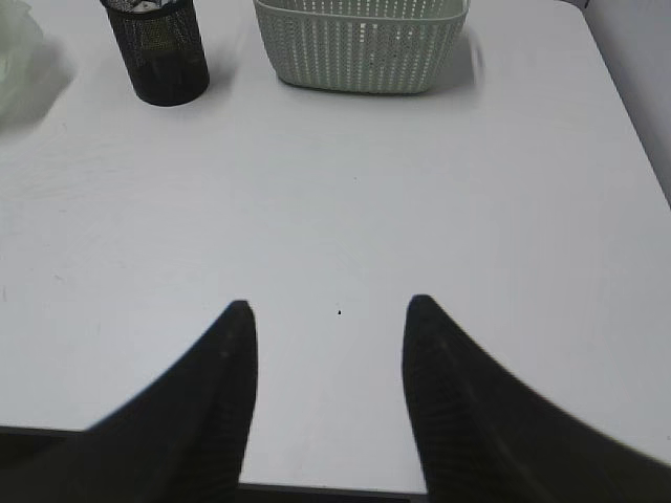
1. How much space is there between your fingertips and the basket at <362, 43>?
16.1 inches in a straight line.
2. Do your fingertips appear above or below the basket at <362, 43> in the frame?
In the frame, the fingertips are below the basket at <362, 43>.
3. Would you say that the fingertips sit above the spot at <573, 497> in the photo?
Yes.
